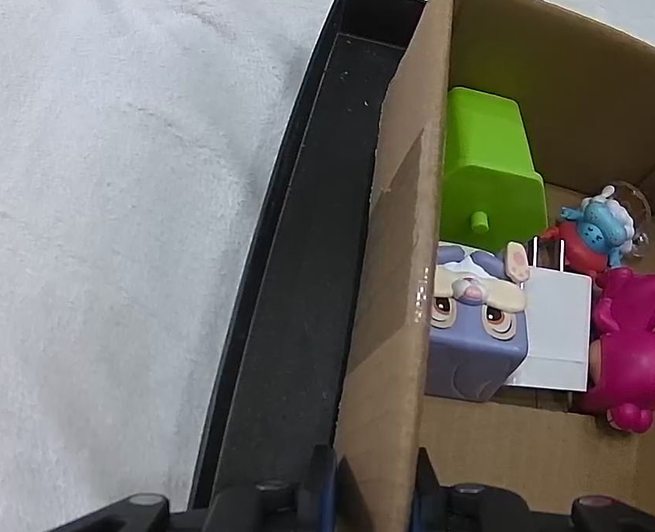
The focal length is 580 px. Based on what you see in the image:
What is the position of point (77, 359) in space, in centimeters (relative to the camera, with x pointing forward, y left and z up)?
(19.6, 9.2, -3.2)

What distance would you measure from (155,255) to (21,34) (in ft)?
0.537

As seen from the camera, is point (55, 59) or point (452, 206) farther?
point (55, 59)

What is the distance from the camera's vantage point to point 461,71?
0.673ft

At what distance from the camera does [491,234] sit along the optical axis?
0.672ft

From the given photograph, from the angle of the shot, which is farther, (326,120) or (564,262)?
(326,120)

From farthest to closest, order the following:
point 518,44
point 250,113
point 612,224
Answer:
point 250,113 > point 612,224 > point 518,44

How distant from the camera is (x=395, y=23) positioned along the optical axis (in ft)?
0.888

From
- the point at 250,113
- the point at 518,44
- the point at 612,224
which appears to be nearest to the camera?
the point at 518,44

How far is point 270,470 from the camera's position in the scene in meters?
0.189

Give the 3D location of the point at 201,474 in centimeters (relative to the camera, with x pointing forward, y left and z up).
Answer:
(16.9, 4.0, -6.3)

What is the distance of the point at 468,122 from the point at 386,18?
0.102 metres

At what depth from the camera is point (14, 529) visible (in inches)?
6.58

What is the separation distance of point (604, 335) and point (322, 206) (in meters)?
0.122

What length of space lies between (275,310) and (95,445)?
0.082 m

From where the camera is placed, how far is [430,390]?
0.193 meters

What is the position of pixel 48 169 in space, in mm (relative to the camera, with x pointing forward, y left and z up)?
(227, 120, 43)

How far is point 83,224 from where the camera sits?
218 millimetres

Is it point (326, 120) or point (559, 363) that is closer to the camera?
point (559, 363)

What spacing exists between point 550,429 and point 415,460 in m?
0.107

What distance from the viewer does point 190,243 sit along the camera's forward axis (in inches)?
8.70

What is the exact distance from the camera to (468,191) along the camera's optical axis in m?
0.194
